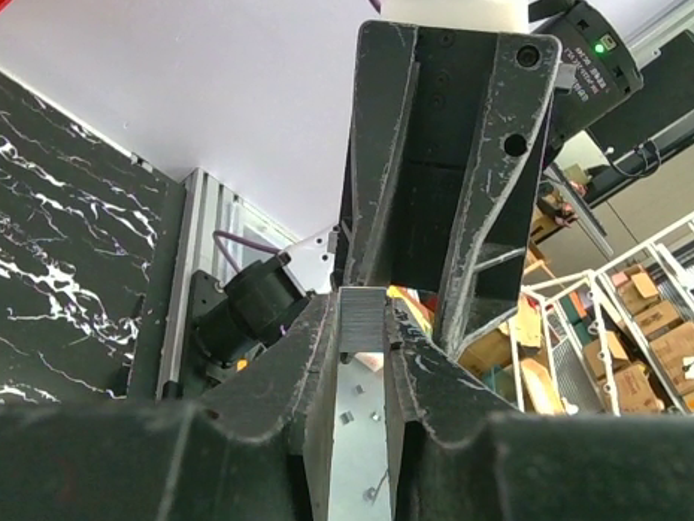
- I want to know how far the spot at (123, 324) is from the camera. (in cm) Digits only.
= 60.1
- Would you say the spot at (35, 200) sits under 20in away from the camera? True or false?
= false
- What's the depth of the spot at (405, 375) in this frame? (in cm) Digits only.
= 9.3
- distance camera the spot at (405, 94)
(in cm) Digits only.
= 20.2
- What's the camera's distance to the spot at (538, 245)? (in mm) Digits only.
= 4716
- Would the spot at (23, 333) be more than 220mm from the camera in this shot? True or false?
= true
